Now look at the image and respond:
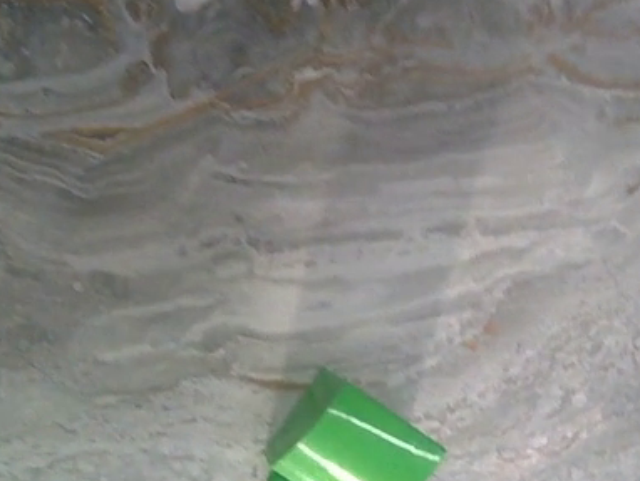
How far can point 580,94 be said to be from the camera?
206 millimetres

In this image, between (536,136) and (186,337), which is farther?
(536,136)

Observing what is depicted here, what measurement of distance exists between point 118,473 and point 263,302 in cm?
5.8

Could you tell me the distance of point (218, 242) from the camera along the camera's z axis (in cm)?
18.2

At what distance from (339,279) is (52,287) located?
75mm

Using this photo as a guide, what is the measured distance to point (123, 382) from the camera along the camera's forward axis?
0.573 feet

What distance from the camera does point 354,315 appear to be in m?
0.187

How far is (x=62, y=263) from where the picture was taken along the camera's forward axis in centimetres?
17.4

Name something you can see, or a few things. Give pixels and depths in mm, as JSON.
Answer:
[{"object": "loose green brick", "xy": [354, 451], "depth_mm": 156}]

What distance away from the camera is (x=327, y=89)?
0.191 meters

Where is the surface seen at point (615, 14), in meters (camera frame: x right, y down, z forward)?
(0.096, -0.074, 0.210)

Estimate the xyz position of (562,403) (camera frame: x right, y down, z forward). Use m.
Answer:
(0.076, 0.051, 0.197)

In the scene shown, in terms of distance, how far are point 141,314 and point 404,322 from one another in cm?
7.3

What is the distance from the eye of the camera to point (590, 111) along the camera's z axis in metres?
0.206

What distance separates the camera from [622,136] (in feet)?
0.681
